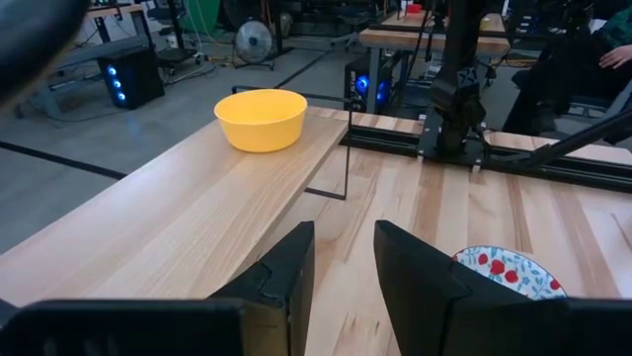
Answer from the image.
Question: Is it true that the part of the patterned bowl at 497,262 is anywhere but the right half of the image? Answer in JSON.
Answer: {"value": "no"}

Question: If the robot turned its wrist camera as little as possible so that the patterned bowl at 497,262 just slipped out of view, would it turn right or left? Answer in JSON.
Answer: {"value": "left"}

